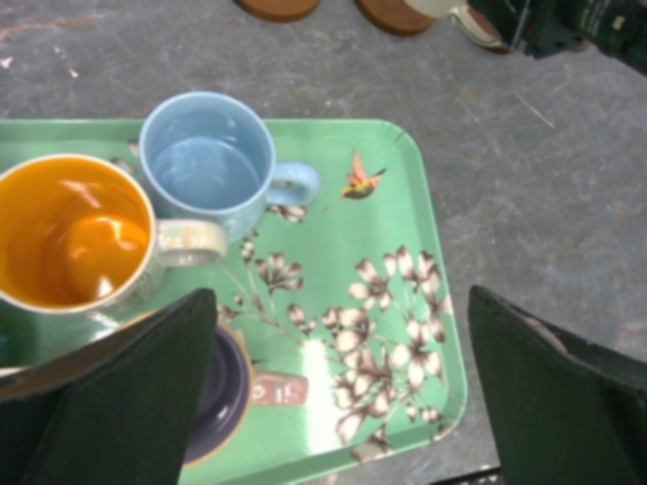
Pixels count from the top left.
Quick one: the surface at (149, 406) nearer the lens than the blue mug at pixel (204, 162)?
Yes

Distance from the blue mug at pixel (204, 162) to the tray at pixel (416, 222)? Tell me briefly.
I get 209 millimetres.

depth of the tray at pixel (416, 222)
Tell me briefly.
The depth is 438 millimetres.

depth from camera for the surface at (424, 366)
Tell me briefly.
The camera is 408 millimetres from the surface at (424, 366).

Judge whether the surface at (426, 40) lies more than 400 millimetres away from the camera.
Yes

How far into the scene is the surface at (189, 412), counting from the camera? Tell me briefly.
124 millimetres or so.

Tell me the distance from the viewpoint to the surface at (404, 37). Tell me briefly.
The depth is 489 millimetres.

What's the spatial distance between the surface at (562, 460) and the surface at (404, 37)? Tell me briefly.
About 492 millimetres.

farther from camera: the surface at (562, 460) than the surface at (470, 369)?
No

